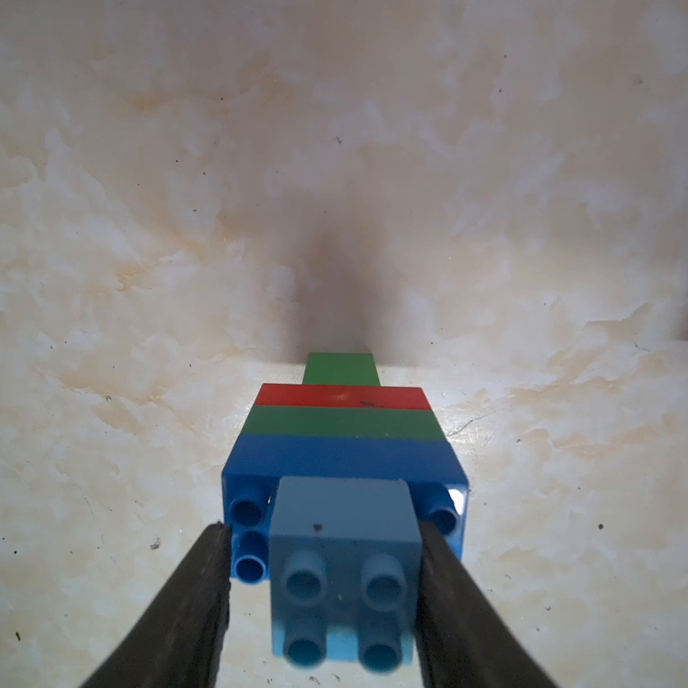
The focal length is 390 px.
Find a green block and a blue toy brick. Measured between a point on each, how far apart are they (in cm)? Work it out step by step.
Green block: pixel (295, 421), depth ≈ 12.5 cm
Blue toy brick: pixel (345, 531), depth ≈ 8.1 cm
Offset in the image plane ≈ 1.7 cm
Depth offset = 12.5 - 8.1 = 4.4 cm
Straight-line distance = √(offset in the image plane² + depth offset²) = √(1.7² + 4.4²) = 4.7 cm
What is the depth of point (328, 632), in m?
0.08
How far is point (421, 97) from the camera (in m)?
0.16
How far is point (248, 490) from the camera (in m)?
0.10
